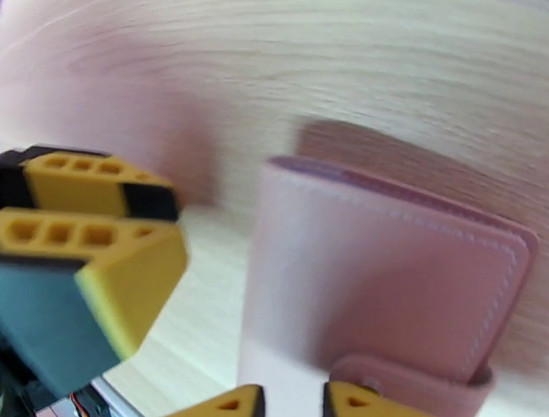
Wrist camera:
Tell me how much more distant point [197, 225] is than point [487, 66]. Use inches. Just the number.
2.6
Work out how far point [200, 197] is from the camera's viewpoint. Use inches. Just the number.
5.3
ok so point [220, 48] and point [440, 99], which one is further away from the camera in this shot
point [220, 48]
